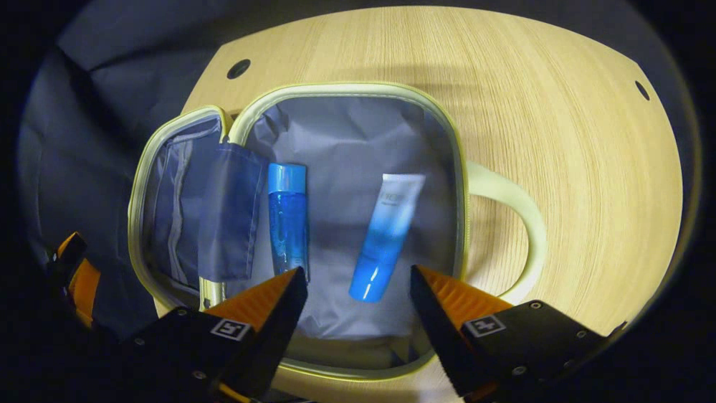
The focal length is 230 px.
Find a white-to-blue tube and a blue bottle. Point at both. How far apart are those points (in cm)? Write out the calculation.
White-to-blue tube: at (387, 236), depth ≈ 19.2 cm
Blue bottle: at (287, 216), depth ≈ 21.5 cm
Difference across the image ≈ 9.5 cm
Depth difference = 21.5 - 19.2 = 2.3 cm
Total distance = √(difference across the image² + depth difference²) = √(9.5² + 2.3²) = 9.8 cm
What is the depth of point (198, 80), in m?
0.415
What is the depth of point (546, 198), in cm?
18.7
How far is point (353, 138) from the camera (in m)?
0.246
